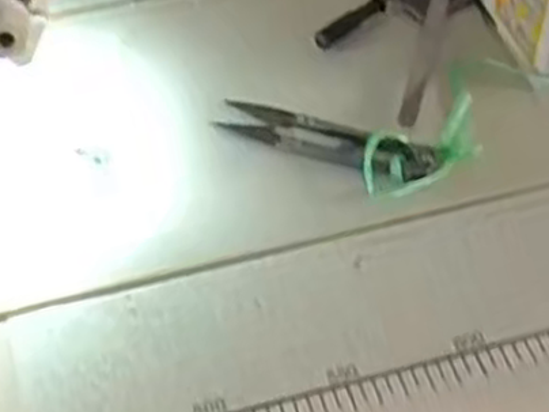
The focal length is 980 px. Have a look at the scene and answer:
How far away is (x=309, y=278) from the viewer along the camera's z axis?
385mm

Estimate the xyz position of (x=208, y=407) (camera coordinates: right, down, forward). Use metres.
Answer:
(-0.024, 0.072, 0.348)

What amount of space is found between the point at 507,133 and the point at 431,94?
40mm

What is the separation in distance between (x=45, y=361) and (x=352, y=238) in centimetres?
13.0

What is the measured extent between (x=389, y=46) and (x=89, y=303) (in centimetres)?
19.2

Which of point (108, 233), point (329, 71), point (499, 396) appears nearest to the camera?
point (499, 396)

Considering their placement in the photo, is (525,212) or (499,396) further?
(525,212)

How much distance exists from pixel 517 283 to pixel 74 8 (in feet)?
0.836

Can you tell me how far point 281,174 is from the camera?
41.6 cm

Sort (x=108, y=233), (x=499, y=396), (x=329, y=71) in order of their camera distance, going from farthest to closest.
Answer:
(x=329, y=71), (x=108, y=233), (x=499, y=396)

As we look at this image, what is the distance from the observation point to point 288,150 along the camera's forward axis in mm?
424

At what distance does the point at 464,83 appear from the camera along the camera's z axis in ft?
1.480

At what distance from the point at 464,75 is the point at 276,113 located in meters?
0.090

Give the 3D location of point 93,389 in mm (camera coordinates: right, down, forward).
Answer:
(-66, 67, 352)

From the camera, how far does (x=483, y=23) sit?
1.553 ft

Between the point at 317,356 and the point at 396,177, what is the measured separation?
0.297 ft

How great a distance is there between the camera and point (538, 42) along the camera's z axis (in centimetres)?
43.6

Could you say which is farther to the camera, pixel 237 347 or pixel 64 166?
pixel 64 166

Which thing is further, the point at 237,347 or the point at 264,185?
the point at 264,185

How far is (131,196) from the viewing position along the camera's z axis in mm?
414

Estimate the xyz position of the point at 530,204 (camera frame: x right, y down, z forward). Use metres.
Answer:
(0.107, 0.000, 0.410)

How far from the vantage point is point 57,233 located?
0.403m

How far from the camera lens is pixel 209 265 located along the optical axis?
0.390 m
